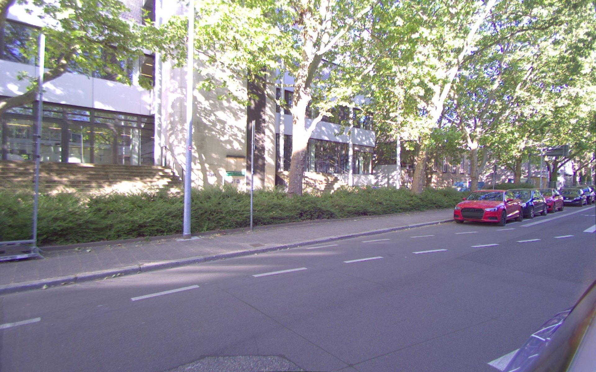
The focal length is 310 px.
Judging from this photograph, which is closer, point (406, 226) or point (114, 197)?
point (114, 197)

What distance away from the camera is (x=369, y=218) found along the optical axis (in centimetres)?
1289

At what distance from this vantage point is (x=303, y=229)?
380 inches

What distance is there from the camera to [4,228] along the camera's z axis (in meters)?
5.99

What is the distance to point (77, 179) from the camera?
12535 millimetres

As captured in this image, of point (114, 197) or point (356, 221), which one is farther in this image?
point (356, 221)

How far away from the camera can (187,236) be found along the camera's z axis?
7.95 meters

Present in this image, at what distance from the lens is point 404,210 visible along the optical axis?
592 inches

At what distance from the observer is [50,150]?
19.6 metres

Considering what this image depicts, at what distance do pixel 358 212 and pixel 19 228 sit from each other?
10654mm

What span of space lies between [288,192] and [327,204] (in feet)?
5.55

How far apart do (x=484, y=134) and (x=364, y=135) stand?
1196 cm

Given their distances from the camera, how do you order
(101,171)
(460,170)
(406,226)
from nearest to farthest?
(406,226) < (101,171) < (460,170)

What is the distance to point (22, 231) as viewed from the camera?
616cm

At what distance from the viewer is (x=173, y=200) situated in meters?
9.20

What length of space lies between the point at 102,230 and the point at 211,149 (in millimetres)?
10285

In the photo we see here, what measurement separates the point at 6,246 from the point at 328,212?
8966 millimetres

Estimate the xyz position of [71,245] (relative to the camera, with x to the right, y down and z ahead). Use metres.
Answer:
(-4.75, 1.30, 6.57)

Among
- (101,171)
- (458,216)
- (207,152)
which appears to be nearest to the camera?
(458,216)

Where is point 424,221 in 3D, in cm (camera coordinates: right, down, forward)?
(524, 151, 1241)

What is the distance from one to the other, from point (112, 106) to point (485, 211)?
65.5 ft

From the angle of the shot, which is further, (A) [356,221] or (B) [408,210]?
(B) [408,210]

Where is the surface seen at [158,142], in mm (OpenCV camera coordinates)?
(-7127, -2041, 16213)
